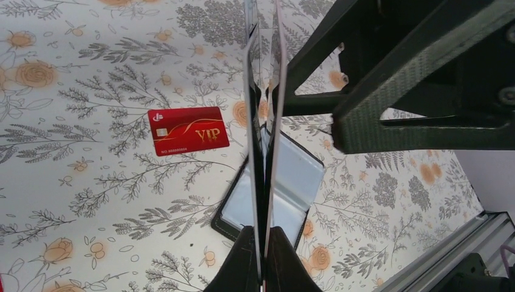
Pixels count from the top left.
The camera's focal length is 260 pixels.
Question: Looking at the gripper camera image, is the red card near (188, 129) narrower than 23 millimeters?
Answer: No.

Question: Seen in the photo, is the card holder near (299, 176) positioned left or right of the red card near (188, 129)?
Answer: Right.

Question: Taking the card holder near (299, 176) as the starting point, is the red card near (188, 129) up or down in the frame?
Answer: Up.

